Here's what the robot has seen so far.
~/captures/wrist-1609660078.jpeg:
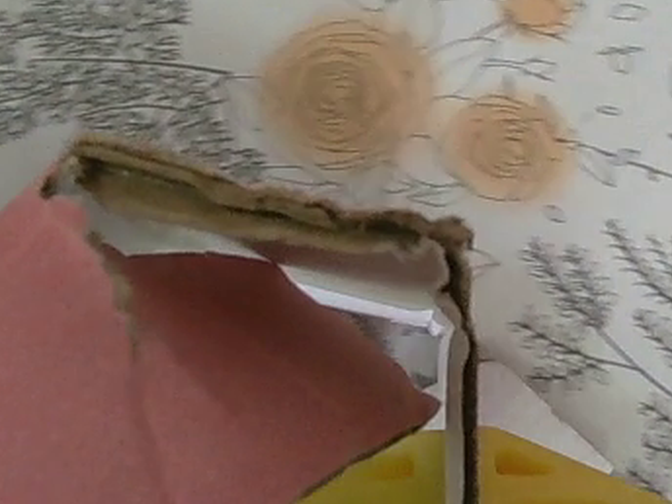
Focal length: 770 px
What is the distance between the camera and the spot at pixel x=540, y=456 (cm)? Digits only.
8.4
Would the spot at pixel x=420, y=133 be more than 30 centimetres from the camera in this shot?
no
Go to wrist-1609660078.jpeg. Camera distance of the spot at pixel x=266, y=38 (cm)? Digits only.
19.2
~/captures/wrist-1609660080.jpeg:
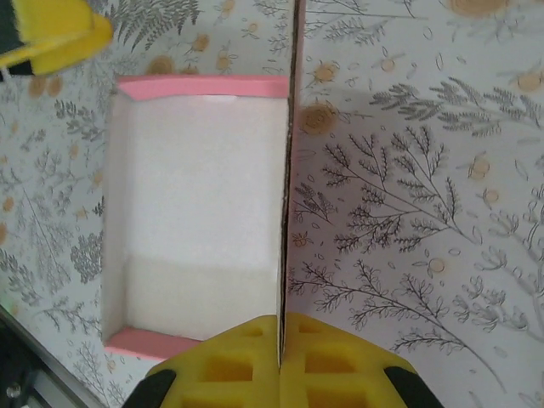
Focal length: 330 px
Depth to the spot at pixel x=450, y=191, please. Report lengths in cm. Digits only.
21.7
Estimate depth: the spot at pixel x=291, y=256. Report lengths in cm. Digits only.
25.5
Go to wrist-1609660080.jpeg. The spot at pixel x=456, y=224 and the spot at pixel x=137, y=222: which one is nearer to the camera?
spot at pixel x=456, y=224
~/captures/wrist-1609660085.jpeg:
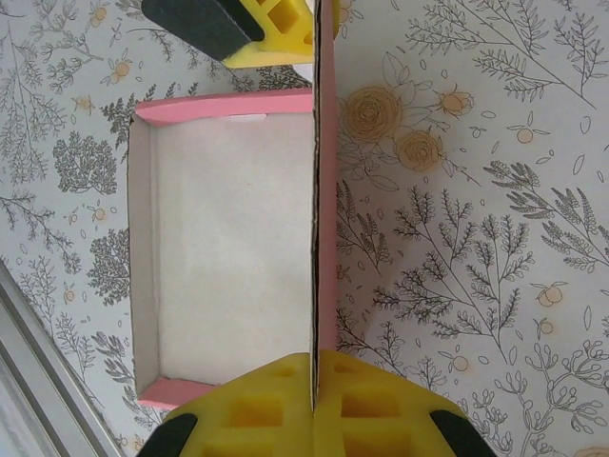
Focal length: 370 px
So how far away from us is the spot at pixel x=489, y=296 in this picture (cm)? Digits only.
23.0
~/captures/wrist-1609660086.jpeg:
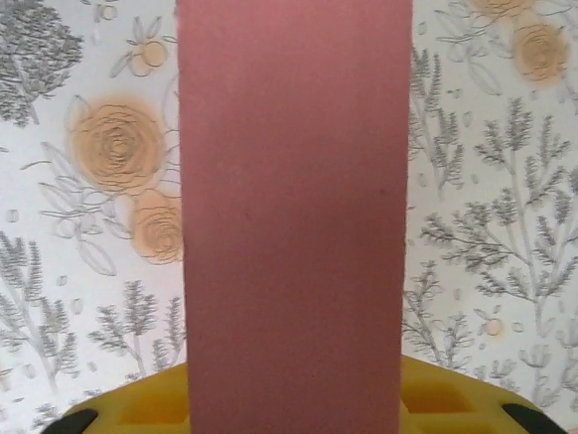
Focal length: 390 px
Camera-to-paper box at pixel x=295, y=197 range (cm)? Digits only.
5.1
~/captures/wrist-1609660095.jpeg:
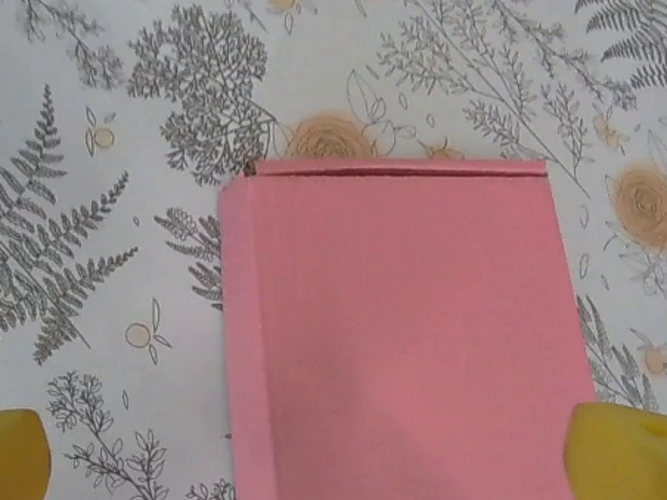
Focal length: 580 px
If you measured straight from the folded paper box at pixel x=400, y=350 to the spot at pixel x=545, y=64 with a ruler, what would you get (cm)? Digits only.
18.4
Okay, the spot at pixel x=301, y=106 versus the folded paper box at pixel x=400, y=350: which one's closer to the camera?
folded paper box at pixel x=400, y=350
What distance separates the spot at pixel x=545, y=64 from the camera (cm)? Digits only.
29.7
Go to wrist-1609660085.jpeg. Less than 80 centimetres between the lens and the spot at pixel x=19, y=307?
yes
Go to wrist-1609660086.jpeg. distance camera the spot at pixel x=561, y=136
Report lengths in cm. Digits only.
19.3
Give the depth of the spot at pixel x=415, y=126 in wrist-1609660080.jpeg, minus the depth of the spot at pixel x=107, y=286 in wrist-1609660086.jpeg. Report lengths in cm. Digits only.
5.8
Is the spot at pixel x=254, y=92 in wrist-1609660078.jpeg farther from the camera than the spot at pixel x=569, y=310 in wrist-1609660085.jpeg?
no
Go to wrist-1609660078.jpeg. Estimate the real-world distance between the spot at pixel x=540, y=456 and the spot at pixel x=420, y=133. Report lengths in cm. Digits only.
11.2
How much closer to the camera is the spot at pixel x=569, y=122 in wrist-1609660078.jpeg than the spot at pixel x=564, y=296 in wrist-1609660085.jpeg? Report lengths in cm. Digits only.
4.1
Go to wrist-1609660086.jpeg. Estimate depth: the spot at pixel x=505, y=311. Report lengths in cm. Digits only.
19.9
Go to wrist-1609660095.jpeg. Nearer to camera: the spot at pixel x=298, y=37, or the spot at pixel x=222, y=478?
spot at pixel x=222, y=478
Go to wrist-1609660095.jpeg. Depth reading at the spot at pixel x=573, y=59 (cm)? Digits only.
30.5
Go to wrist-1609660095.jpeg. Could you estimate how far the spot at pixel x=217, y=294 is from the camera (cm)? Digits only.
21.1
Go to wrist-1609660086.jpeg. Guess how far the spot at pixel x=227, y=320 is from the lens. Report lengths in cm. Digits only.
5.2
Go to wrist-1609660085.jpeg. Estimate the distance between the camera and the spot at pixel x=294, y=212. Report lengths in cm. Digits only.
24.5
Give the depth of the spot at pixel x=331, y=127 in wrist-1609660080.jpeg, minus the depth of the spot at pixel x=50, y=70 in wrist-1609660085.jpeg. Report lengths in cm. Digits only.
-6.7
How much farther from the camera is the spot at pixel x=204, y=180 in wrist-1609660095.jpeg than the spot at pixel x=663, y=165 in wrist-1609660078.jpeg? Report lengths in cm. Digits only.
4.2
